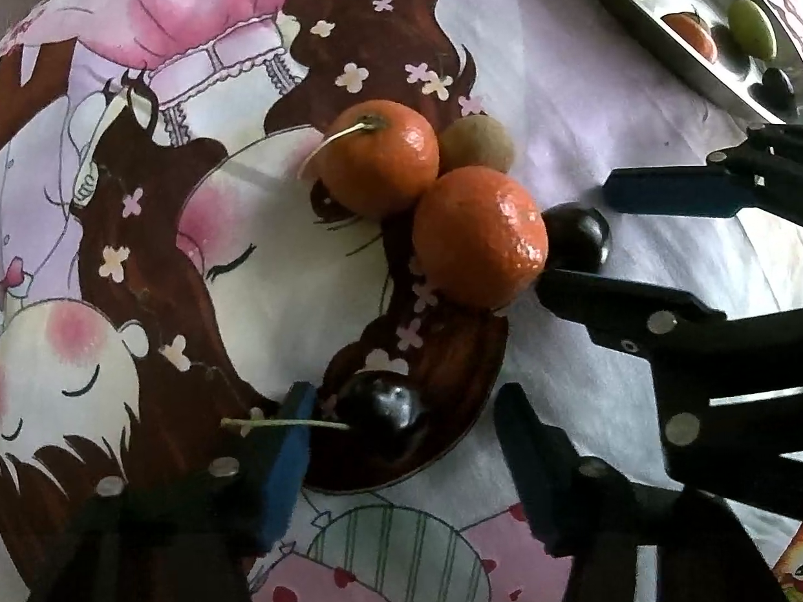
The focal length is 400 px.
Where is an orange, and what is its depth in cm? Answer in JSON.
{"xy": [478, 229], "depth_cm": 10.2}
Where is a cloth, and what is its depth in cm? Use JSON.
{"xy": [112, 279], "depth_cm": 11.3}
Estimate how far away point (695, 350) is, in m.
0.069
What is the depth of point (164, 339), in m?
0.116
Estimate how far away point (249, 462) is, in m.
0.080
